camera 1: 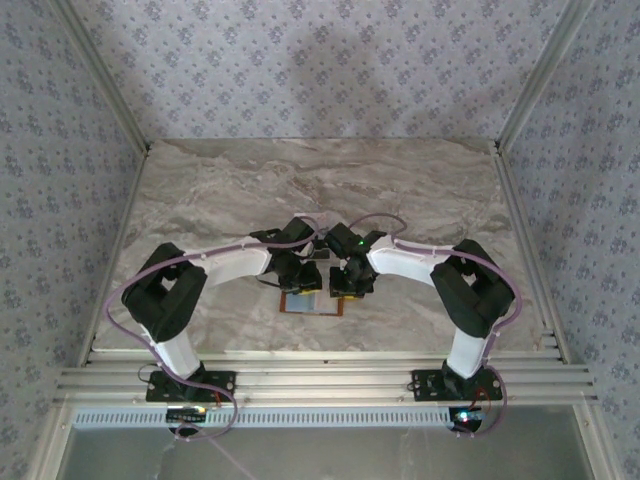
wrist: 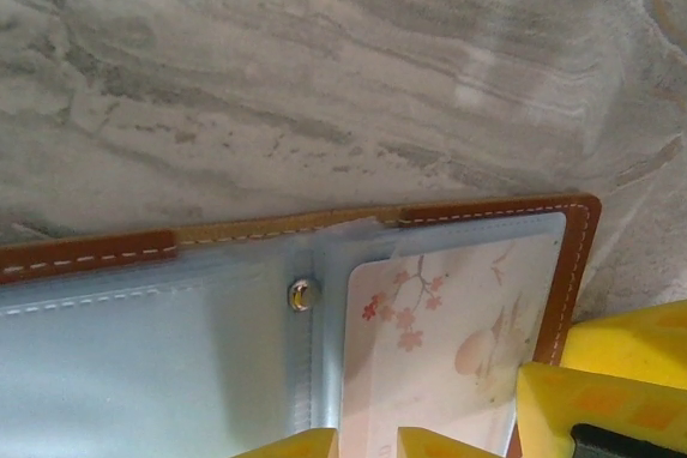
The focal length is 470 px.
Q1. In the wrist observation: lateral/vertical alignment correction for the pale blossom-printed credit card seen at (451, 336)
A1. 2cm right, then 1cm up

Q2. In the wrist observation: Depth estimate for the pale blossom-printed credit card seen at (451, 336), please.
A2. about 11cm

